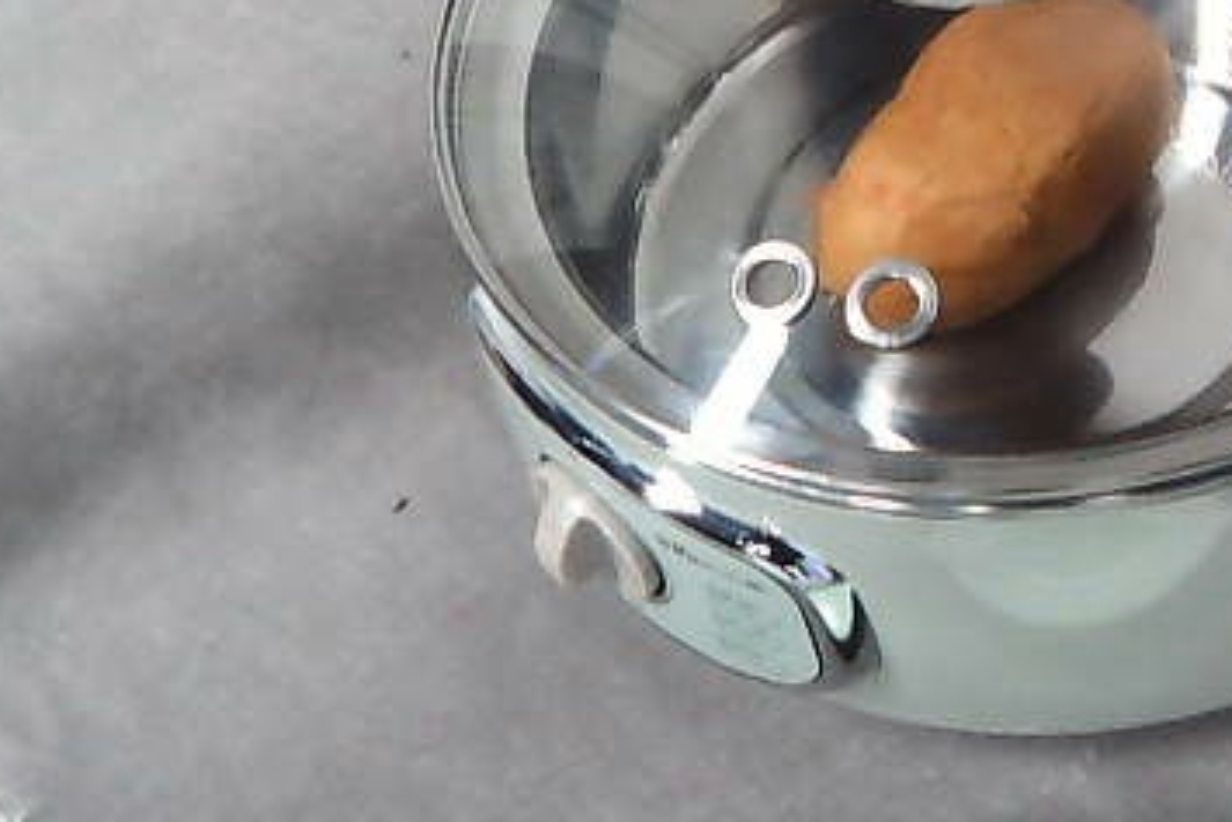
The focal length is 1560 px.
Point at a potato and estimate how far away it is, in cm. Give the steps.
Location: (1022, 130)
Edge pixels: (903, 90), (1098, 236)
Size in pixels = √((1098 - 903)² + (236 - 90)²) = 244 px
Physical size ≈ 5.8 cm
Depth = focal length · physical size / size in pixels = 1560 · 5.8 / 244 = 37.1 cm
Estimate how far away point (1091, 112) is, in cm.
34.6
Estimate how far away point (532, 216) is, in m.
0.35
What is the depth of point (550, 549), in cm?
34.6
